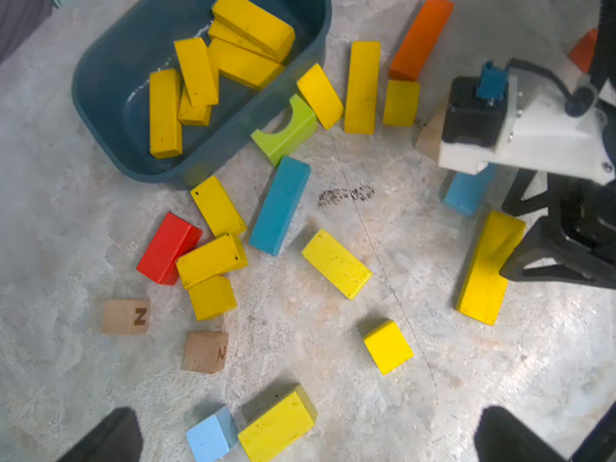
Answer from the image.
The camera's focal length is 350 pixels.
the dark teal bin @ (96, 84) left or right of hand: left
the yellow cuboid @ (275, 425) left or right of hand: left
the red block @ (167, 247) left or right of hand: left
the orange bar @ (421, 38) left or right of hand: right
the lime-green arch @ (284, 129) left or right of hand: left
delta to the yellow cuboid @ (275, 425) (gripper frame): left 0.026 m; down 0.175 m; forward 0.116 m
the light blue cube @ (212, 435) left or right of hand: left
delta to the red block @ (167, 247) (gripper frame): left 0.130 m; down 0.078 m; forward 0.213 m
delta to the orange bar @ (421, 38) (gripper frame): right 0.112 m; up 0.083 m; forward 0.319 m
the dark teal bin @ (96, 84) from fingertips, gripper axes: left 0.210 m; up 0.045 m; forward 0.303 m
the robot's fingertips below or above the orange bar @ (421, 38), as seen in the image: below
